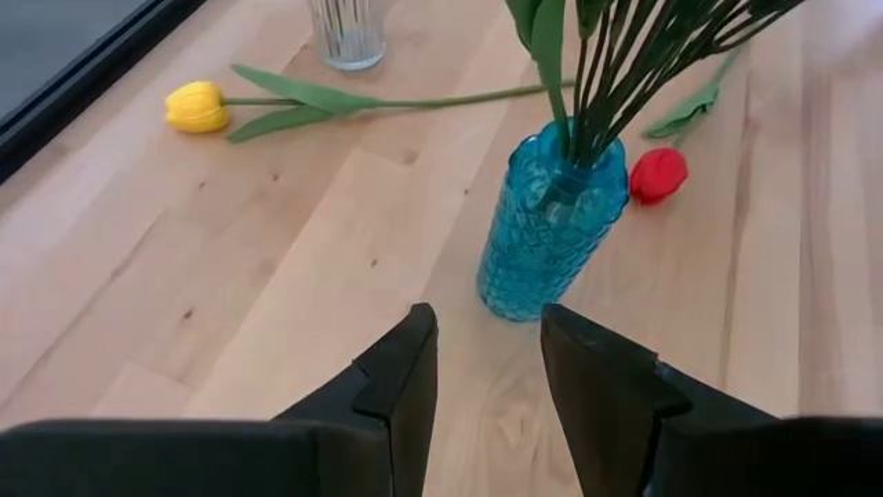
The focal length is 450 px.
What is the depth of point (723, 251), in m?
0.32
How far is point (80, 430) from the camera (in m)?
0.04
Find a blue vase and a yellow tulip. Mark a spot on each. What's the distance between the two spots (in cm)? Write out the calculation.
Blue vase: at (548, 227), depth ≈ 19.5 cm
Yellow tulip: at (196, 106), depth ≈ 32.6 cm
Gap in the image plane ≈ 24.7 cm
Depth gap = 32.6 − 19.5 = 13.1 cm
Distance = √(gap in the image plane² + depth gap²) = √(24.7² + 13.1²) = 28.0 cm
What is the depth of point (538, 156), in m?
0.19
